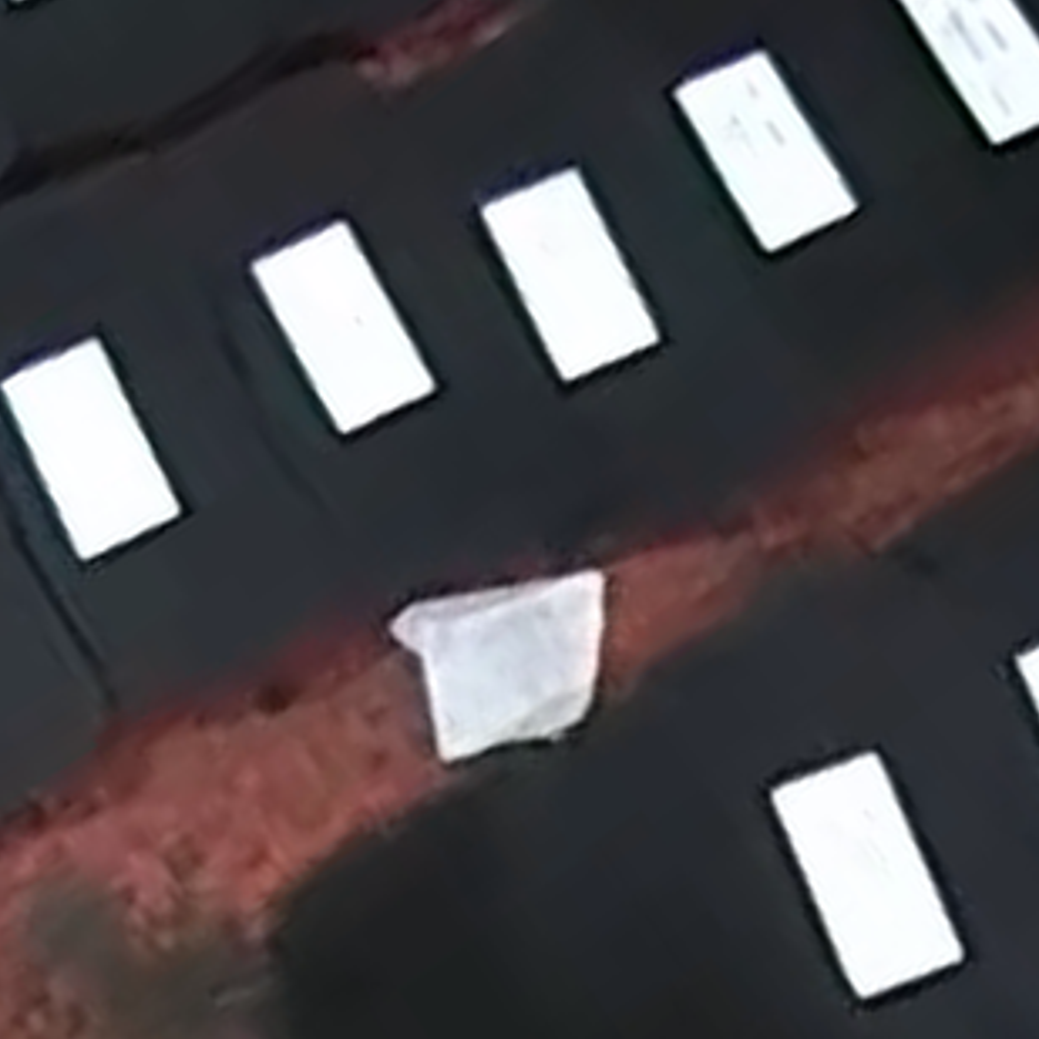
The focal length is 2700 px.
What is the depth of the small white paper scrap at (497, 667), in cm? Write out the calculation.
Edge pixels: (392, 635), (606, 582)
Physical span ≈ 4.1 cm
Apparent span = √((606 - 392)² + (635 - 582)²) = 220 px
Distance from the camera = focal length · physical span / apparent span = 2700 · 4.1 / 220 = 50.3 cm
